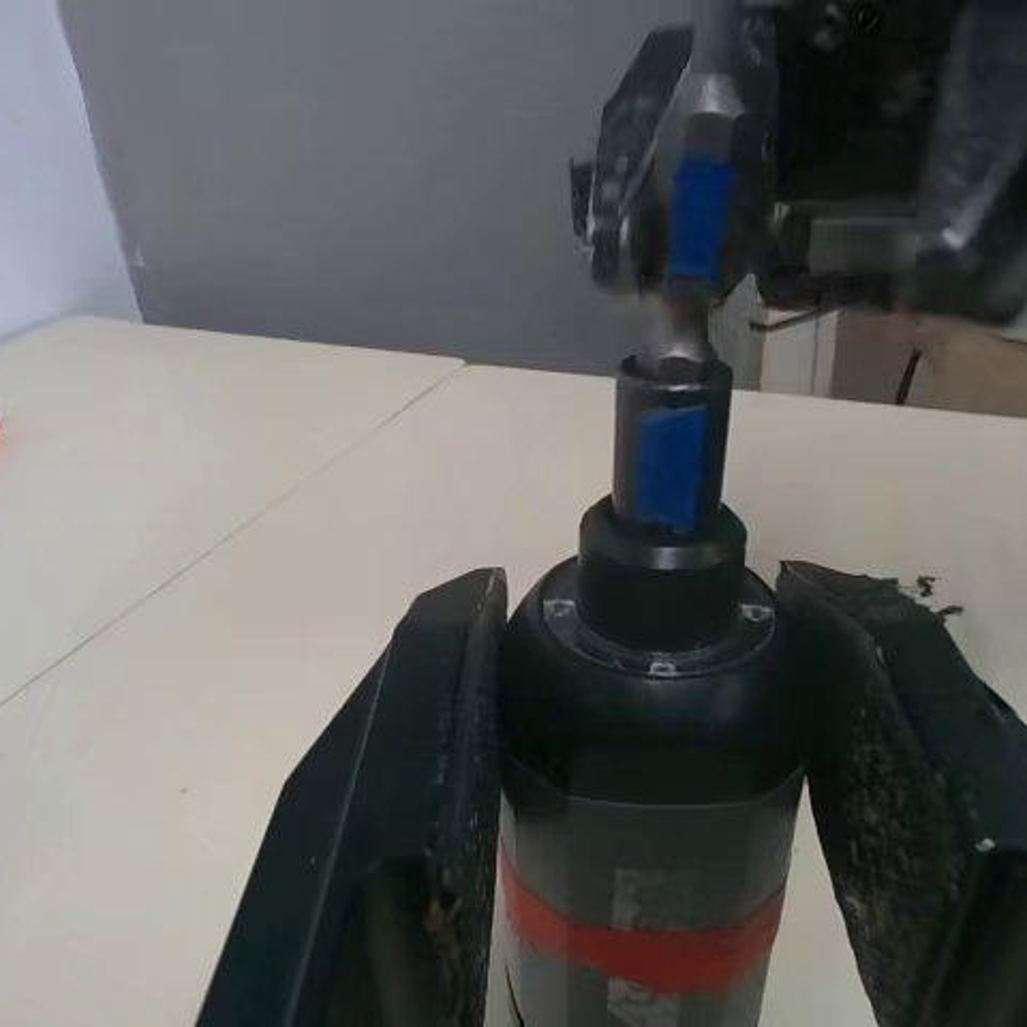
> how big is the blue-marked stub near 670,433 lengthwise
Report lengths in m. Answer in JSON.
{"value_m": 0.011}
> Tell me the distance from the viewpoint to the blue-marked stub near 670,433. Report lengths in m. Answer in JSON.
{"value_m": 0.075}
